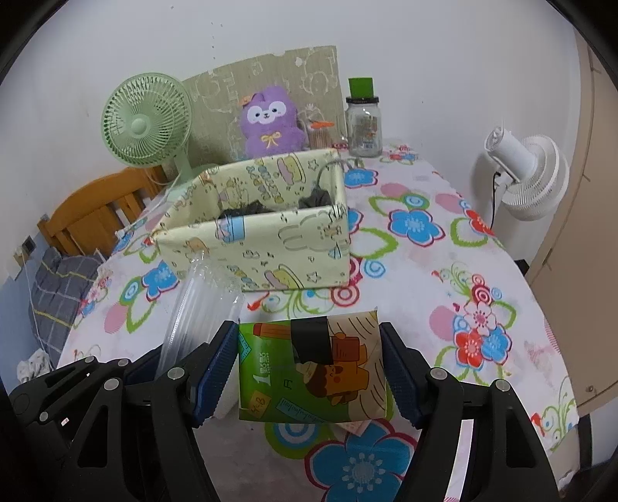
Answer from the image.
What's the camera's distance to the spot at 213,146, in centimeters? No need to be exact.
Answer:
around 58 cm
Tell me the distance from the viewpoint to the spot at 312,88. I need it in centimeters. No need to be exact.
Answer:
around 48 cm
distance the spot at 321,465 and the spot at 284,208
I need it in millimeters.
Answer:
around 312 mm
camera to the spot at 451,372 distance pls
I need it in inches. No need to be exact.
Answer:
around 6 in
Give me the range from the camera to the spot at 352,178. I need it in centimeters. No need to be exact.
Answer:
around 42 cm
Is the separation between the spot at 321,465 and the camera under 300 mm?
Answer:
yes
